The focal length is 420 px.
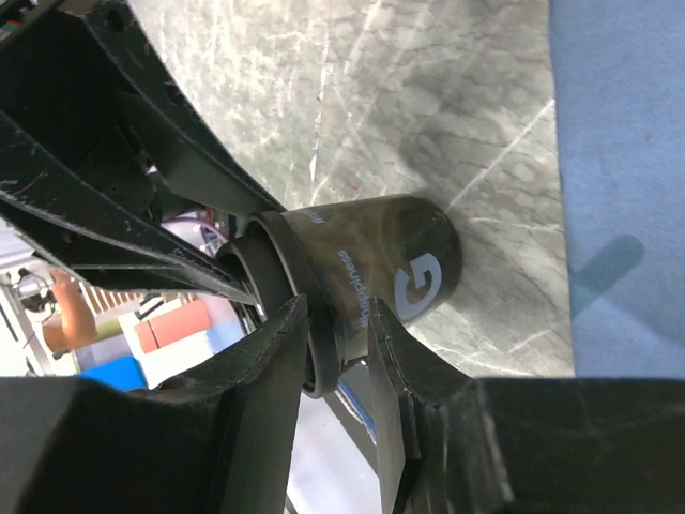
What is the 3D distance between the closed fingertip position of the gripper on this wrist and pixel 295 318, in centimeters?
2.9

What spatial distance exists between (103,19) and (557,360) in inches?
9.09

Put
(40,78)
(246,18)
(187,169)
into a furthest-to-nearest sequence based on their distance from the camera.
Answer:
(246,18) → (187,169) → (40,78)

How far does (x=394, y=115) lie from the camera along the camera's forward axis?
23.0cm

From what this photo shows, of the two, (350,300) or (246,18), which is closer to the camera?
(350,300)

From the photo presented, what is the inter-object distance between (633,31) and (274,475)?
15.4cm

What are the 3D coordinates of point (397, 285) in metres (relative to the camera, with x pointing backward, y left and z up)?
(-0.185, -0.020, -0.013)

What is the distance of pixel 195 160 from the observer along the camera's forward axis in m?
0.19

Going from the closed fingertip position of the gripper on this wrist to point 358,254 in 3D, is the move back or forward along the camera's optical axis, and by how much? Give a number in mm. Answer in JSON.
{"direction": "forward", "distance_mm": 27}

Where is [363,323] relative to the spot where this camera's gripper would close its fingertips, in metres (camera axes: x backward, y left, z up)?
(-0.020, -0.010, -0.009)

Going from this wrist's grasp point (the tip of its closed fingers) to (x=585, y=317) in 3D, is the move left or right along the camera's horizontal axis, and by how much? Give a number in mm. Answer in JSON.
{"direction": "right", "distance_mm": 94}

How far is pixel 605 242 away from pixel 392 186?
13.0cm

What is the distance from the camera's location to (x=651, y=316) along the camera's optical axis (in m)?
0.14

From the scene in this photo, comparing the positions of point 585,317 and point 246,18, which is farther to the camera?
point 246,18

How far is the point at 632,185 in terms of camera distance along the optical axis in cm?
13.3

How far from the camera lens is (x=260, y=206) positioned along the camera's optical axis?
204 mm

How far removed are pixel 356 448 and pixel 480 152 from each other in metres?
0.33

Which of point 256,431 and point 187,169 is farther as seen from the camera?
point 187,169

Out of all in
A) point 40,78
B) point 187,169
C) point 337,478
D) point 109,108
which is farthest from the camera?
point 337,478

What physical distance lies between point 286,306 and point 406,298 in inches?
2.80

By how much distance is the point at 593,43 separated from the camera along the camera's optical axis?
13.0 centimetres

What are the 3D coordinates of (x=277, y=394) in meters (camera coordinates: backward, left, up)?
(-0.094, 0.016, -0.031)

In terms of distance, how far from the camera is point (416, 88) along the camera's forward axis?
21.0 centimetres

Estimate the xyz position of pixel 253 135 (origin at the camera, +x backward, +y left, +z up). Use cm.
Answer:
(-39.3, 9.1, 11.2)

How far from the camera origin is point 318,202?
1.087 feet

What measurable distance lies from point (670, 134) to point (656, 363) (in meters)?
0.08

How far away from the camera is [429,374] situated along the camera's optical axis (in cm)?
8.1
